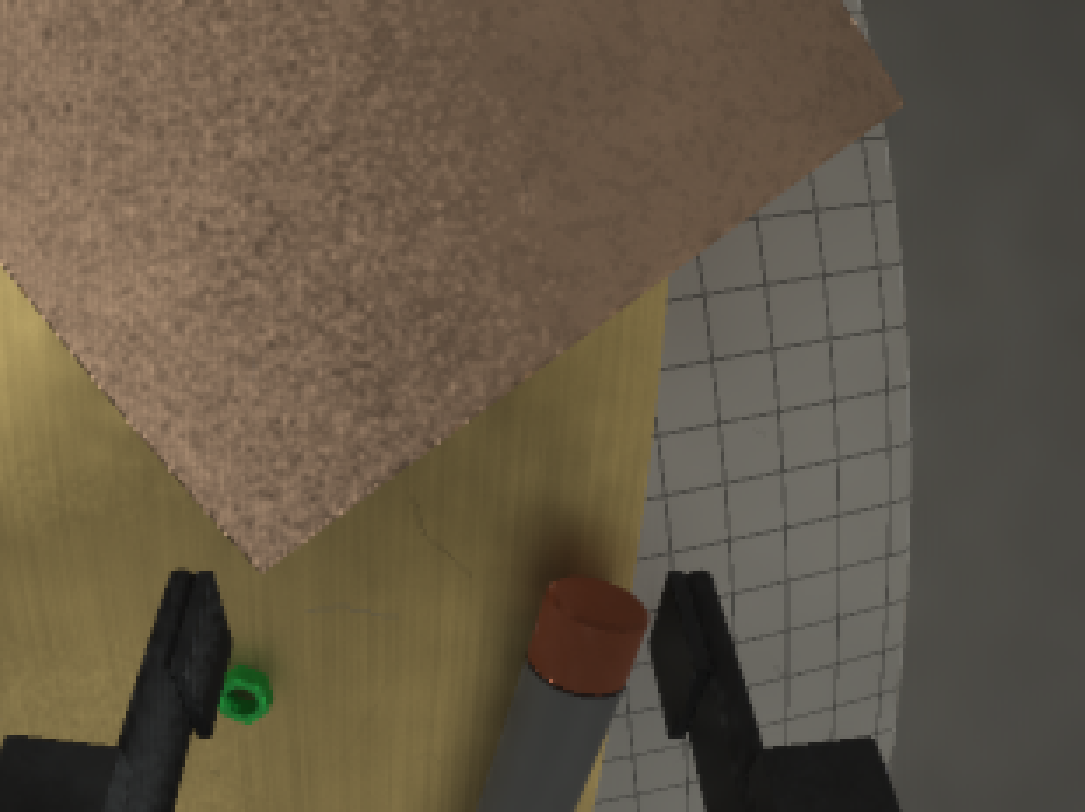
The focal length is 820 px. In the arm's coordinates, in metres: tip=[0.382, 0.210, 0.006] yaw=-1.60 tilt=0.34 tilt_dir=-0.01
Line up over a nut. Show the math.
Nut: at (246, 705)
Going straight down, the gripper lands at: (442, 530)
Offset right in the picture ~ -0.037 m
Offset up in the picture ~ -0.036 m
Picture right, in the arm's axes = (cos(yaw), sin(yaw)) = (cos(-1.60), sin(-1.60)) = (-0.029, -1.000)
Picture up, in the arm's axes = (-sin(yaw), cos(yaw)) = (1.000, -0.029)
Move = offset right * picture right + offset up * picture up = -0.037 * (-0.029, -1.000) + (-0.036) * (1.000, -0.029) = (-0.035, 0.038) m
New position = tip + move = (0.382, 0.210) + (-0.035, 0.038) = (0.347, 0.248) m
Distance to move = sqrt((-0.035)**2 + 0.038**2) = 0.052 m
Already lined up (within 0.02 m)? 0.052 >= 0.02, so no
